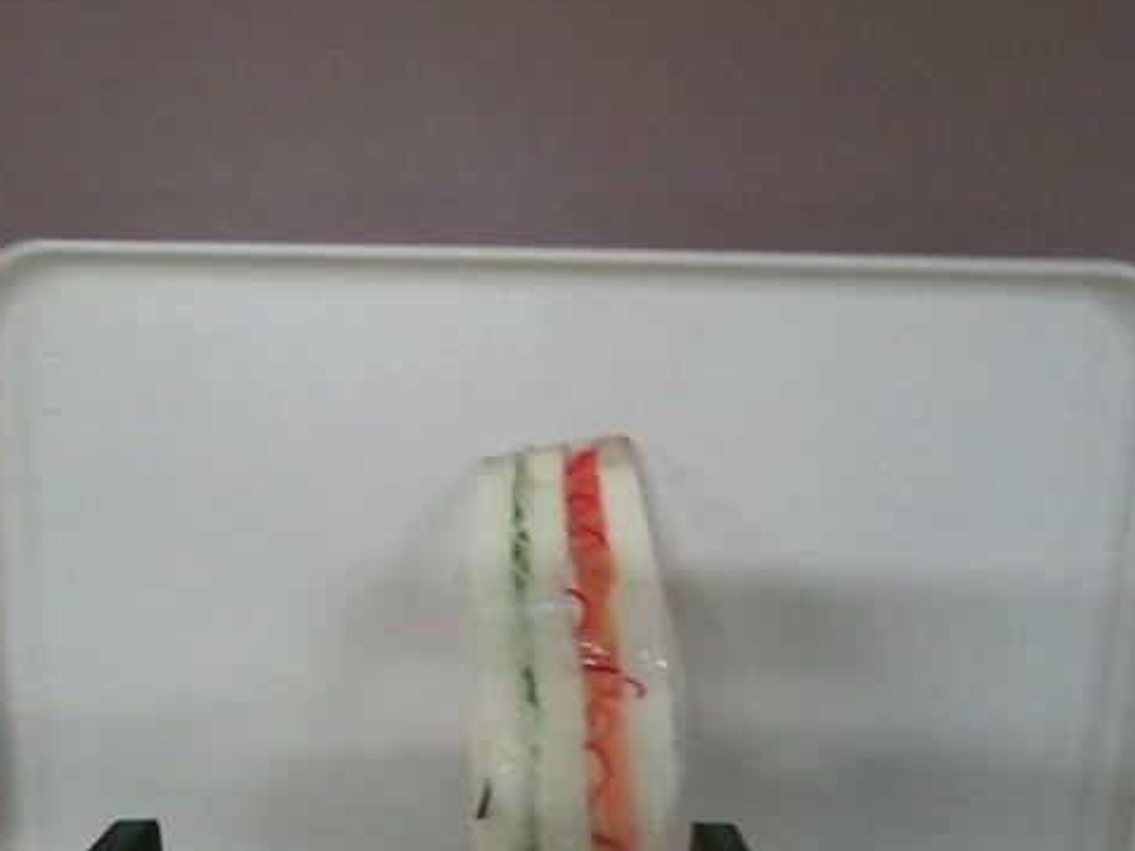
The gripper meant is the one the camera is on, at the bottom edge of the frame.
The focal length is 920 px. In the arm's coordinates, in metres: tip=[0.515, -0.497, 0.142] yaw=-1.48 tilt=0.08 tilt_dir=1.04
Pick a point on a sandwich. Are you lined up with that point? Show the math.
Sandwich: at (575, 719)
Spot straight below the gripper: (467, 728)
Gap right in the picture ≈ 0.026 m
Gap up in the picture ≈ 0.003 m
Picture right, in the arm's axes = (cos(yaw), sin(yaw)) = (cos(-1.48), sin(-1.48)) = (0.091, -0.996)
Picture up, in the arm's axes = (-sin(yaw), cos(yaw)) = (0.996, 0.091)
Move = gap right × picture right + gap up × picture up = 0.026 × (0.091, -0.996) + 0.003 × (0.996, 0.091) = (0.005, -0.026) m
New position = tip + move = (0.515, -0.497) + (0.005, -0.026) = (0.520, -0.523) m
Length of the move = √(0.005² + (-0.026)²) = 0.026 m
Lined up (within 0.02 m)? 0.026 ≥ 0.02, so no
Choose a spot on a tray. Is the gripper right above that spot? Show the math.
Tray: at (69, 559)
Spot straight below the gripper: (467, 728)
Gap right in the picture ≈ -0.138 m
Gap up in the picture ≈ 0.032 m
Picture right, in the arm's axes = (cos(yaw), sin(yaw)) = (cos(-1.48), sin(-1.48)) = (0.091, -0.996)
Picture up, in the arm's axes = (-sin(yaw), cos(yaw)) = (0.996, 0.091)
Move = gap right × picture right + gap up × picture up = -0.138 × (0.091, -0.996) + 0.032 × (0.996, 0.091) = (0.019, 0.140) m
New position = tip + move = (0.515, -0.497) + (0.019, 0.140) = (0.534, -0.357) m
Length of the move = √(0.019² + 0.140²) = 0.141 m
Lined up (within 0.02 m)? 0.141 ≥ 0.02, so no
